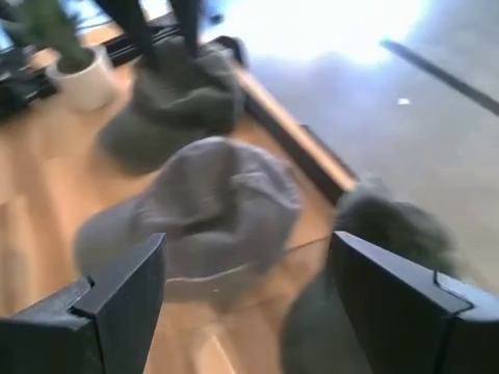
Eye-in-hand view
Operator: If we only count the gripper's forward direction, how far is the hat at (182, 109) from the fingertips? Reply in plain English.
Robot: The approach depth from the fingertips to the hat at (182, 109) is about 40.3 centimeters.
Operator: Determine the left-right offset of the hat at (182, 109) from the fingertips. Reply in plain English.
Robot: To line the gripper up with the hat at (182, 109), it needs to move 6.8 centimeters left.
